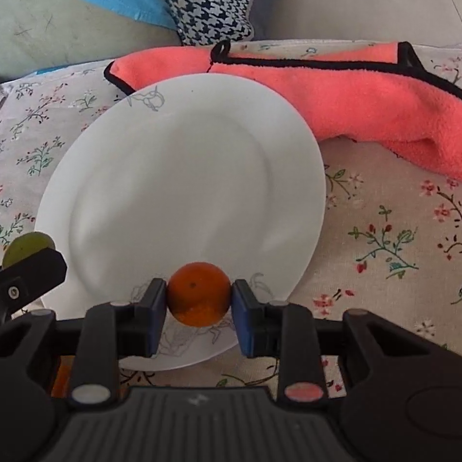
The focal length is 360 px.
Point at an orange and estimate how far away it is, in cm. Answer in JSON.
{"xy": [197, 289], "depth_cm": 12.9}
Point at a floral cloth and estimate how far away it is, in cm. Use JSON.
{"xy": [416, 247], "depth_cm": 17.2}
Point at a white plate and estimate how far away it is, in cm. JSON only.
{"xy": [197, 168], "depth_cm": 23.4}
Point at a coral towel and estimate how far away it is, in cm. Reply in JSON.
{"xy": [378, 94], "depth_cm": 17.8}
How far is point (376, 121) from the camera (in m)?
0.190
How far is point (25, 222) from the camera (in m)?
0.282
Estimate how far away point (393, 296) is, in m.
0.164
